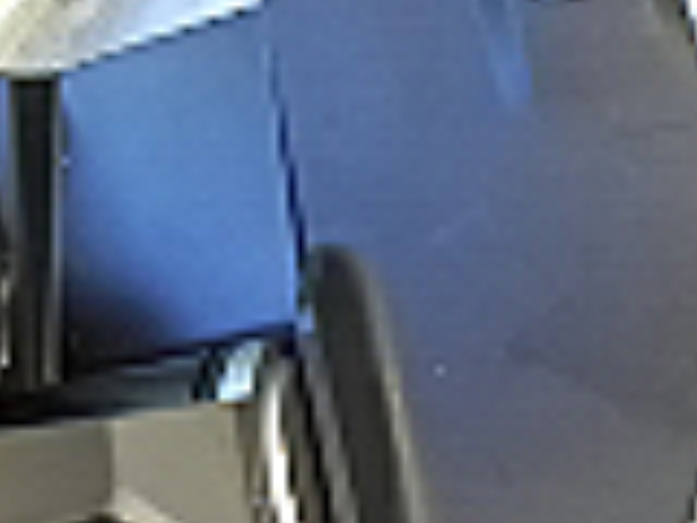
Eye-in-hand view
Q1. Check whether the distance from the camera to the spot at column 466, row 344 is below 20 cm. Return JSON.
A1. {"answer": false}

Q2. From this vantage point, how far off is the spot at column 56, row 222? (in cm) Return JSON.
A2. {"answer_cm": 52.2}

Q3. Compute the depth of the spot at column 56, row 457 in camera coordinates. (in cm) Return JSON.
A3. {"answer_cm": 23.3}

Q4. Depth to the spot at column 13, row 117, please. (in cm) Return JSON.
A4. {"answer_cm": 53.6}

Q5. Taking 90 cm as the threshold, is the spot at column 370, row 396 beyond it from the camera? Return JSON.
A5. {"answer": false}

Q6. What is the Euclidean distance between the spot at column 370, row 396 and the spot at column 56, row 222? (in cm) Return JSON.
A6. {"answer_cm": 26.2}

